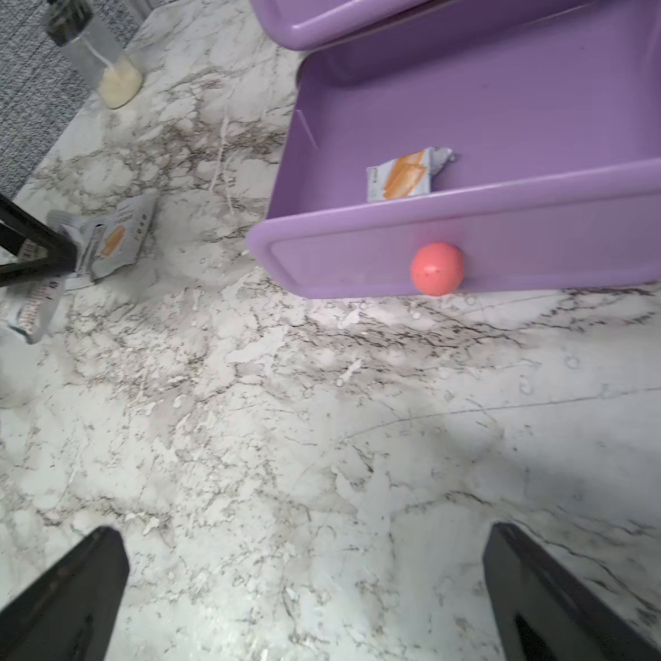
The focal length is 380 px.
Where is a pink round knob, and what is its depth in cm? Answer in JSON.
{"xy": [437, 263], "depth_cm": 17.5}
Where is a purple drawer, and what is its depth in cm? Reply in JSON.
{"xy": [589, 189], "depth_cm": 13.5}
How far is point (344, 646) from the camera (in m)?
0.168
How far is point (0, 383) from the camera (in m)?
0.378
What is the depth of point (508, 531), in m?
0.093
